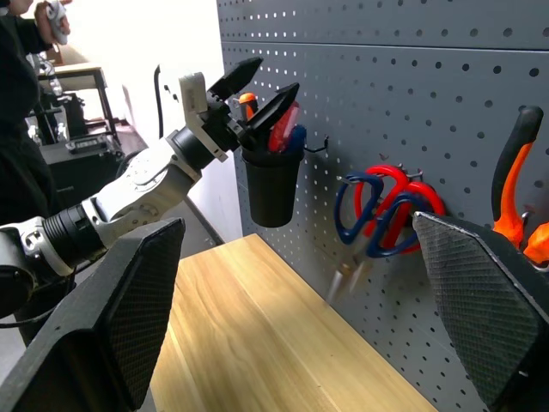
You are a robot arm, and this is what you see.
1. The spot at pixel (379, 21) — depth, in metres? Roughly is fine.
0.31 m
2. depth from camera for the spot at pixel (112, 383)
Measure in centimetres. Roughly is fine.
7 cm
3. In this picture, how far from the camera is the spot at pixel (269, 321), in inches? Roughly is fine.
21 in
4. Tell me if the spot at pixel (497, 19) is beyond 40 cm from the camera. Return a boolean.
false
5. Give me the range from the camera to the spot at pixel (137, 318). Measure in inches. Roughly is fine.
3 in
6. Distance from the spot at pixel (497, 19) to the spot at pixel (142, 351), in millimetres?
283 mm
